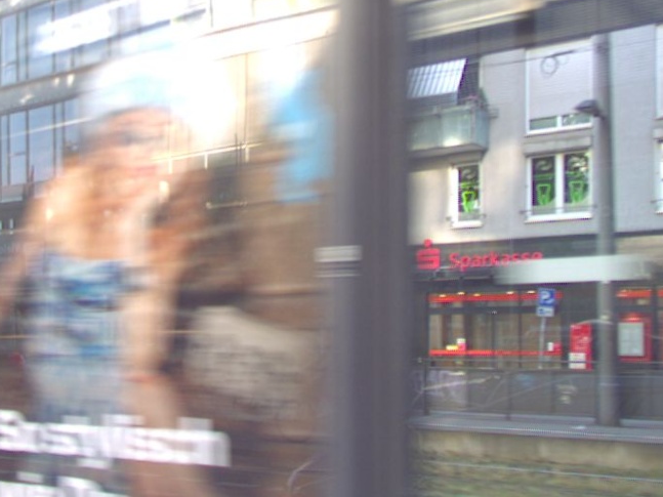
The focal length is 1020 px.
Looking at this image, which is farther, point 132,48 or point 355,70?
point 132,48

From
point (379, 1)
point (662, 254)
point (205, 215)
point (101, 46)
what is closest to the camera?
point (662, 254)

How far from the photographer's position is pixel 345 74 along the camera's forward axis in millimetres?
2099

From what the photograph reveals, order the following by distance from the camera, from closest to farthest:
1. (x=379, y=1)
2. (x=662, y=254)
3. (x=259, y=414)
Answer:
(x=662, y=254) → (x=379, y=1) → (x=259, y=414)

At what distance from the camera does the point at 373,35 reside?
2058 mm

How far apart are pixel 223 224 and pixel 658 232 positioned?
83cm

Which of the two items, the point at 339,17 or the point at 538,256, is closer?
the point at 538,256

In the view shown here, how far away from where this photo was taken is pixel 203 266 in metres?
2.17

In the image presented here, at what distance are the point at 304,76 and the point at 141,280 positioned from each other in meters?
0.58

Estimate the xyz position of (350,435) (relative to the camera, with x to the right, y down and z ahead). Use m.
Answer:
(0.25, 2.65, 15.05)

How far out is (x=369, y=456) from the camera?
14.1m

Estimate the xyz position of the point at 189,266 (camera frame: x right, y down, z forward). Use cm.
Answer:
(-31, 4, 223)

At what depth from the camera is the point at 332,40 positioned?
2.09m

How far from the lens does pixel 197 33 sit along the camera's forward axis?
223 cm

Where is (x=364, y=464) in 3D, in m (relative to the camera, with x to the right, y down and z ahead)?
(0.38, 2.68, 13.20)

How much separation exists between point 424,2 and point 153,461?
38.5 feet

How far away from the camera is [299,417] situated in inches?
664

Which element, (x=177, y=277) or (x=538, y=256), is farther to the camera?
(x=177, y=277)

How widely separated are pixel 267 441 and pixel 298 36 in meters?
14.0

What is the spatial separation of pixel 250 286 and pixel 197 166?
0.30 meters

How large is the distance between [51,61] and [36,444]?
13459mm

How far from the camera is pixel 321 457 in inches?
532

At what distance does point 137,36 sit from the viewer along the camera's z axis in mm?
2316
